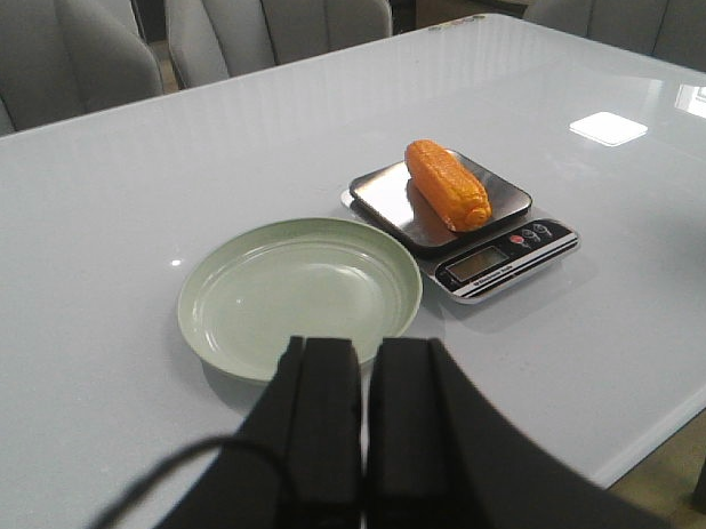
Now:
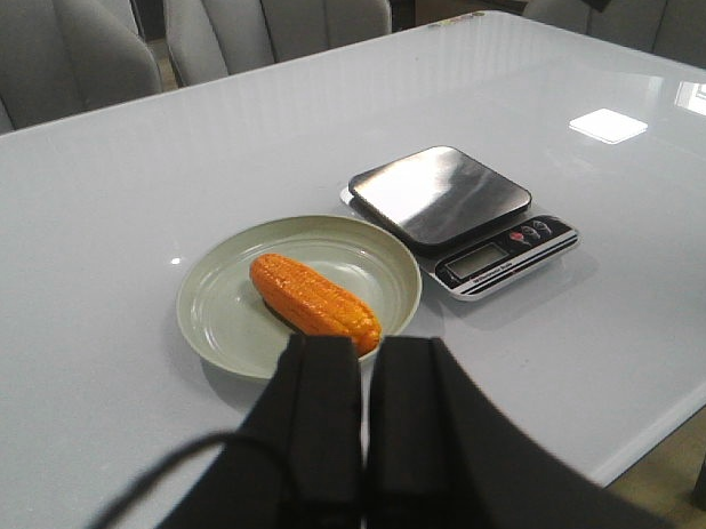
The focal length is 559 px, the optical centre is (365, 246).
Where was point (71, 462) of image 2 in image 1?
[71, 464]
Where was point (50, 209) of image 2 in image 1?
[51, 211]
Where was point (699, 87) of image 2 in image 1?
[699, 90]
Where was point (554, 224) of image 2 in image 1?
[555, 227]
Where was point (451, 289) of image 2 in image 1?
[452, 292]
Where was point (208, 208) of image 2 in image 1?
[209, 210]
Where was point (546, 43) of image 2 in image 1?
[546, 46]
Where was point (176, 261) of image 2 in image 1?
[176, 262]
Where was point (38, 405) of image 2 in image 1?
[38, 406]
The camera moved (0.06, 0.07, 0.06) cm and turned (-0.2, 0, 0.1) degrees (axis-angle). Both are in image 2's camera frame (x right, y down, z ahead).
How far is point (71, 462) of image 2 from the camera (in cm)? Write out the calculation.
Match in image 1: (71, 464)
Lens distortion: small
Corrected for the turn = (71, 464) rotated by (0.2, 0, -0.1) degrees = (72, 462)
Disparity in x = 72 − 71 = 1 px, too small to triangulate
Estimated depth ≈ 37.3 cm
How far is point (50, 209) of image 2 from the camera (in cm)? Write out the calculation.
Match in image 1: (51, 211)
Lens distortion: small
Corrected for the turn = (51, 211) rotated by (0.2, 0, -0.1) degrees = (51, 210)
Disparity in x = 51 − 50 = 1 px, too small to triangulate
Estimated depth ≈ 62.2 cm
